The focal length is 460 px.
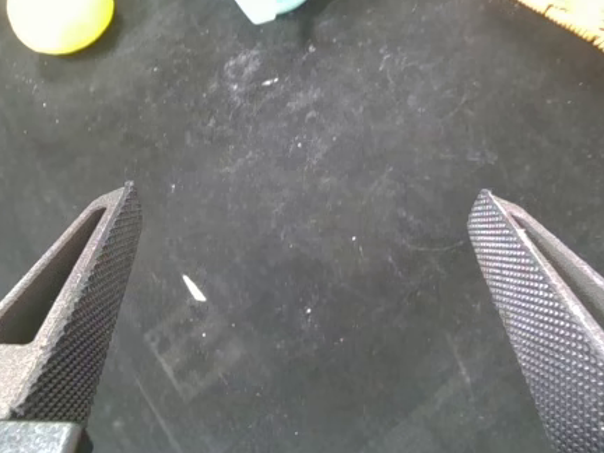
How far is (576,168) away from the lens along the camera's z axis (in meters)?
0.25

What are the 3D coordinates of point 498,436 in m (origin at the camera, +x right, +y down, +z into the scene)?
(0.095, 0.102, 0.225)

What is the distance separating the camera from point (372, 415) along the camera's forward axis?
24.0 centimetres

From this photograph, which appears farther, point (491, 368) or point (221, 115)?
point (221, 115)

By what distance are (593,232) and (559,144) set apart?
52 millimetres

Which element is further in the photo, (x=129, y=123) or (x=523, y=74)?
(x=129, y=123)

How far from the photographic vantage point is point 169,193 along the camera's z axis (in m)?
0.31

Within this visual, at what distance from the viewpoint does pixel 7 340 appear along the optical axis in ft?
0.28

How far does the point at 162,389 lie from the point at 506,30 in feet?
0.99

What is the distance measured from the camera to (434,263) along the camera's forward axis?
0.841 feet

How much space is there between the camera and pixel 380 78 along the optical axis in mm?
296

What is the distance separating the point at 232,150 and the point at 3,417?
251 millimetres

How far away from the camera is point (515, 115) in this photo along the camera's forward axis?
0.885ft

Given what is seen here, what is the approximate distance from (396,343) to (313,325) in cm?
4.6

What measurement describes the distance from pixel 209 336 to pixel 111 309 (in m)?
0.17

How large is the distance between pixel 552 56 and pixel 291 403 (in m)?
0.25

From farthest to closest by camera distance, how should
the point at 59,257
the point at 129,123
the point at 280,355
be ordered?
the point at 129,123 → the point at 280,355 → the point at 59,257

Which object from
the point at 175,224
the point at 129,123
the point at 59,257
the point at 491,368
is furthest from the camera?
the point at 129,123

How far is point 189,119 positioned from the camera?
12.61 inches

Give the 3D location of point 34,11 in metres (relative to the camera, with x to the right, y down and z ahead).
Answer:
(-0.202, -0.162, 0.327)

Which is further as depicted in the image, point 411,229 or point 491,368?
point 411,229

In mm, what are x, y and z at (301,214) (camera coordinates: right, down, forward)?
(-1, -7, 282)

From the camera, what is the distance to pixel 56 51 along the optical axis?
0.35 meters
